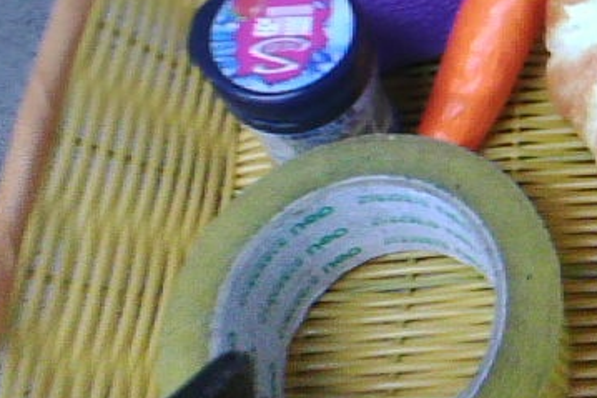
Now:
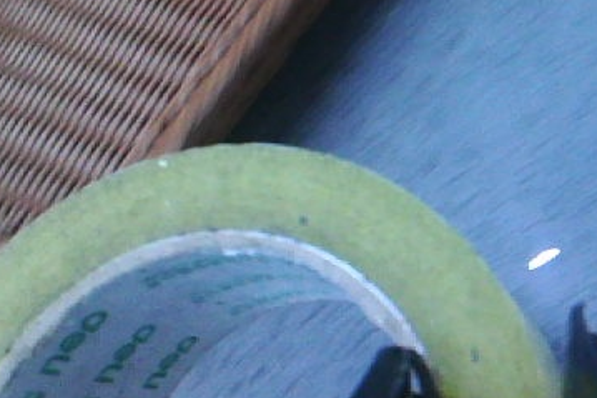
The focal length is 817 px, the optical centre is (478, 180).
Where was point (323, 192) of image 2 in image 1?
moved
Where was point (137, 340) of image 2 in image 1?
moved
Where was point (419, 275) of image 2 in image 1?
moved
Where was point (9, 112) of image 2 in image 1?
out of view
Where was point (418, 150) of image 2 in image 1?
out of view
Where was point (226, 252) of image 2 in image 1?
moved
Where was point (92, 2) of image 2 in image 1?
out of view
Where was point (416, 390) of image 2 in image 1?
on the gripper
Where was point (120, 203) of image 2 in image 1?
moved
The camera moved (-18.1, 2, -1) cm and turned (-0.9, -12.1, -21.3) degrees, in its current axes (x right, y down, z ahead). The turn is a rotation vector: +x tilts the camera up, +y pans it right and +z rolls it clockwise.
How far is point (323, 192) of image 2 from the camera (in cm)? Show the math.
Match in image 1: it moved, so can't triangulate
Estimated depth ≈ 12.8 cm
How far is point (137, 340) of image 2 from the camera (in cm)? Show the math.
Match in image 1: it moved, so can't triangulate
Estimated depth ≈ 14.7 cm
